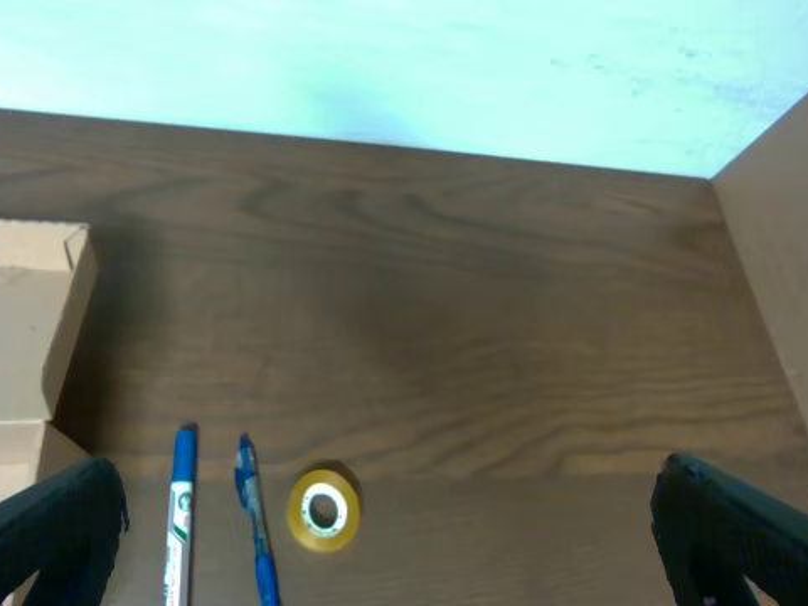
Is pulling the marker @ (184,460) to the left in the photo a way to move it away from the yellow tape roll @ (324,532)?
=> yes
If you stood opposite the camera facing the lens, which side is the blue pen @ (248,489) on, right or left?
=> right
Cutting a strip off one side of this photo to lose the yellow tape roll @ (324,532) but keep the marker @ (184,460), which side should I cut, left or right?
=> right
Suppose the image is mirrored across its vertical midline. Is the blue pen @ (248,489) then left or right of centre?
=> right
